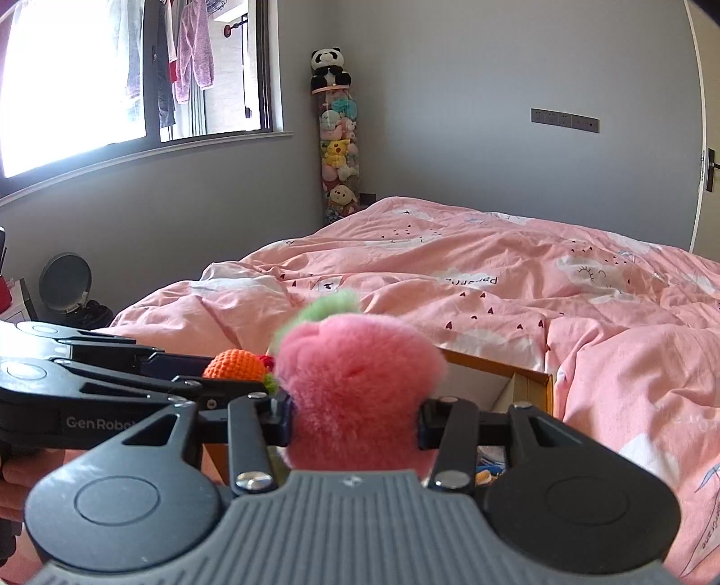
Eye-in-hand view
The estimated depth of the spot at (305, 403) from the camera is 0.10 m.
Seen from the camera, the spot at (601, 110) lies at a depth of 1.34 m.
In camera coordinates, the spot at (164, 80) has a depth of 1.69 m.
The depth at the spot at (350, 27) is 1.86 m.
Between the spot at (238, 404) and the spot at (299, 83), the nearer to the camera turns out to be the spot at (238, 404).
